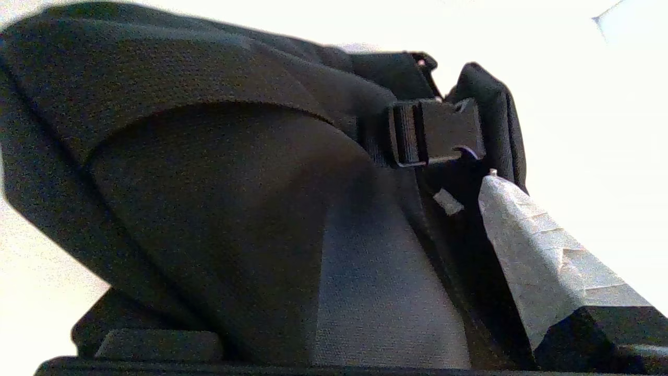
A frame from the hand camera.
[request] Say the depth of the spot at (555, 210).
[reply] ~37.9 cm
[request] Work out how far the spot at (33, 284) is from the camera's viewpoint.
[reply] ~19.1 cm
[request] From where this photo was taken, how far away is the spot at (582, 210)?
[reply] ~39.8 cm
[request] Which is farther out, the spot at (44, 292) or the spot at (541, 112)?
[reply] the spot at (541, 112)
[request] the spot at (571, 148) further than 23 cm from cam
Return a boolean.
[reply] true
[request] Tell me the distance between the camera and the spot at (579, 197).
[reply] ~40.3 cm
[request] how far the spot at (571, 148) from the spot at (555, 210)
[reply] ~10.6 cm
